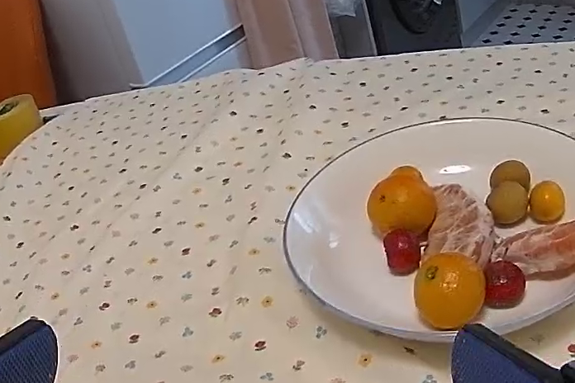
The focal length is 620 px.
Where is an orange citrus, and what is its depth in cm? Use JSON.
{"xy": [447, 284], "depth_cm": 29.6}
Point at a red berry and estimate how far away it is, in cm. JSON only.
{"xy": [506, 281], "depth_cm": 30.3}
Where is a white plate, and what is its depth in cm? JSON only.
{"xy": [332, 247], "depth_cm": 38.2}
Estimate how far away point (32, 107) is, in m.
0.74
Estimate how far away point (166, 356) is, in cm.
35.9
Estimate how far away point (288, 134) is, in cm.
54.5
